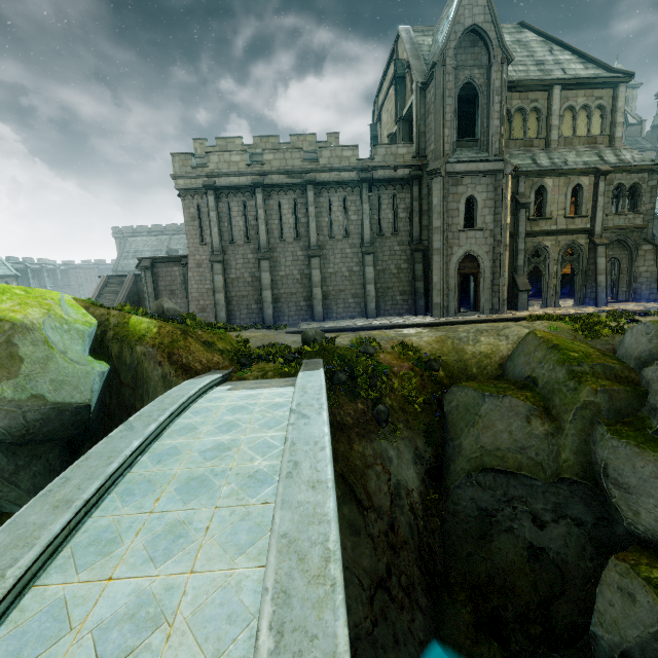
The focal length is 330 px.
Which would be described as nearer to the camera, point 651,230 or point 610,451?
point 610,451

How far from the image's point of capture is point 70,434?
8.78 metres

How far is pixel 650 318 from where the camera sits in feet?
57.2

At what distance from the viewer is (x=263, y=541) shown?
3.80m

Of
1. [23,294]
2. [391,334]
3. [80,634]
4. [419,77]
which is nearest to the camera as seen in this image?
[80,634]

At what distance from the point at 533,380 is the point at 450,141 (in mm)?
14401

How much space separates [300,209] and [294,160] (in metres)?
2.85

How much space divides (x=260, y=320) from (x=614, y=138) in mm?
25614

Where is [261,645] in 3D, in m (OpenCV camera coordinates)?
(-0.52, 2.46, 2.56)

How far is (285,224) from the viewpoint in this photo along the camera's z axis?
21188 mm

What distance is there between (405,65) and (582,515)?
26.8m

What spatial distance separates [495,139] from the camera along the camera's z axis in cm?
1873

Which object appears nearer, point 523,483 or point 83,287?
point 523,483

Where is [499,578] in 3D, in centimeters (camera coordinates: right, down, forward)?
(526, 770, 1016)

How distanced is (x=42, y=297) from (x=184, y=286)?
65.9 feet

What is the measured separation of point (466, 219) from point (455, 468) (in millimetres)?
18668

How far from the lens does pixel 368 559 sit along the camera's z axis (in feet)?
33.0

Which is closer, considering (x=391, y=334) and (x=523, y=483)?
(x=523, y=483)

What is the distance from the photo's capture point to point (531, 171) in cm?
1986

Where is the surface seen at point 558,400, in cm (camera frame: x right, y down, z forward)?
(714, 222, 1023)

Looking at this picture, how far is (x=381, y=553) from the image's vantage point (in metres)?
10.2

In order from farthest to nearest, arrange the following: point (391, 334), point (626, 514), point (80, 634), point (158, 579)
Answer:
1. point (391, 334)
2. point (626, 514)
3. point (158, 579)
4. point (80, 634)

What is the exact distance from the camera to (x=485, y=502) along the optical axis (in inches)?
424
